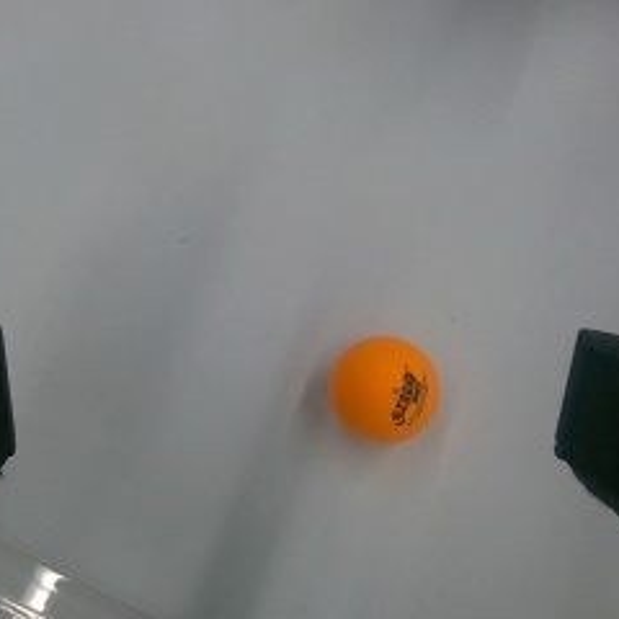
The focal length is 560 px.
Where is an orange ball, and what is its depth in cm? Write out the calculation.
Location: (385, 385)
Opposite edges: (334, 376), (437, 402)
Size in pixels = sqrt((437 - 334)**2 + (402 - 376)**2) = 106 px
Real size ~ 3.7 cm
Depth = focal length * real size / size in pixels = 560 * 3.7 / 106 = 19.5 cm
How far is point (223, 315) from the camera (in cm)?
25.6
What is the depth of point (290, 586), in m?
0.213
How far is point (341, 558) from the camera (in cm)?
21.4
